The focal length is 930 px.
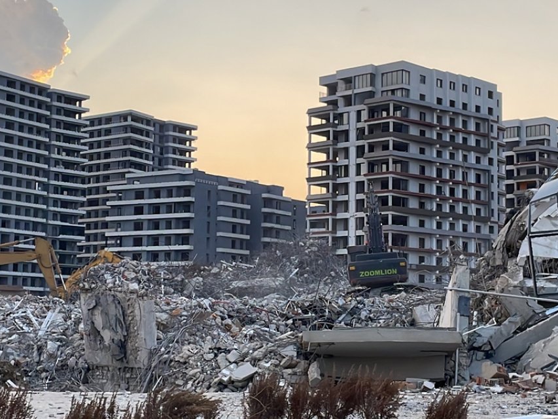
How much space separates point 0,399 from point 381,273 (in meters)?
20.8

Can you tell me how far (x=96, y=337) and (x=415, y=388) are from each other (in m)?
7.83

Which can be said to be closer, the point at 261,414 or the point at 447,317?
the point at 261,414

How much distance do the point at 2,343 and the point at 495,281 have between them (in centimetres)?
1218

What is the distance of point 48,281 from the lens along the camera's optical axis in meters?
35.2

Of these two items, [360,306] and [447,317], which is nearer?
[447,317]

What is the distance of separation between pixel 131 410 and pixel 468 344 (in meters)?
9.60

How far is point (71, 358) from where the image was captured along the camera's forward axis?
2089 centimetres

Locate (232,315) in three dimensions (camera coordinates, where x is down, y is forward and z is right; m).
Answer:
(2.65, 23.11, -1.16)

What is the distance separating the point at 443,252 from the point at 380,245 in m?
34.8

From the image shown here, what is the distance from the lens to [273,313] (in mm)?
23424

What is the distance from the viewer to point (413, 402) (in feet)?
43.0

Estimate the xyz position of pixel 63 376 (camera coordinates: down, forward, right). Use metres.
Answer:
(3.69, 20.59, -4.77)

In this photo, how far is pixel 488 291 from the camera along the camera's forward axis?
2231cm

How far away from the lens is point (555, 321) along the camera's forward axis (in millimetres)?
18183

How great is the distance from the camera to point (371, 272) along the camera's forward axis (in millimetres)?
29083

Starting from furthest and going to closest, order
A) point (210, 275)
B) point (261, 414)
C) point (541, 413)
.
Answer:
1. point (210, 275)
2. point (541, 413)
3. point (261, 414)

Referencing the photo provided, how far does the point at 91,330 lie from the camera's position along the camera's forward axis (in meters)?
20.2

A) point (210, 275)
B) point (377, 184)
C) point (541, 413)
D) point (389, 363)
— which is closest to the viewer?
point (541, 413)

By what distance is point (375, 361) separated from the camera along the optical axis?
17.5m

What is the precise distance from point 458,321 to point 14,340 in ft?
36.2

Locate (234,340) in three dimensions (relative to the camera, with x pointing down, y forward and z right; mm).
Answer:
(2938, 20870, -1001)

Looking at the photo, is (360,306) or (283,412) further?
(360,306)
